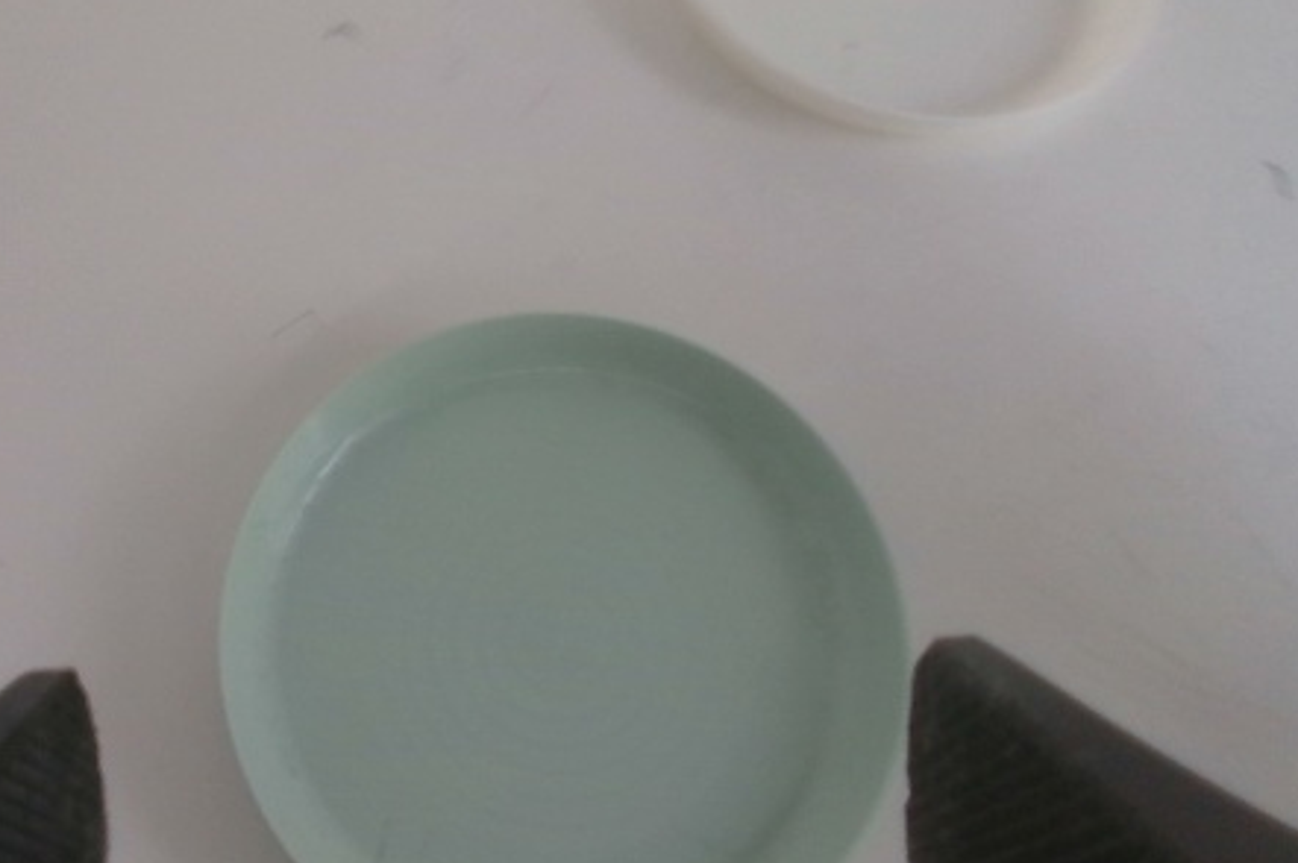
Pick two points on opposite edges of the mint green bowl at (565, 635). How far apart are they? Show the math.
Physical size ≈ 18.8 cm
Opposite edges: (221, 631), (903, 631)
Apparent size = 903 - 221 = 682 px
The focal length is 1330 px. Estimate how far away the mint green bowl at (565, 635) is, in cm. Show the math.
Depth = focal length * physical size / apparent size = 1330 * 18.8 / 682 = 36.7 cm
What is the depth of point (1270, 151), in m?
0.49
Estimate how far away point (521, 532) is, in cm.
39.4
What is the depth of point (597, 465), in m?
0.41
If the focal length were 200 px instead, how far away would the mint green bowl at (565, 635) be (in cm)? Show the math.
Depth = focal length * physical size / apparent size = 200 * 18.8 / 682 = 5.5 cm
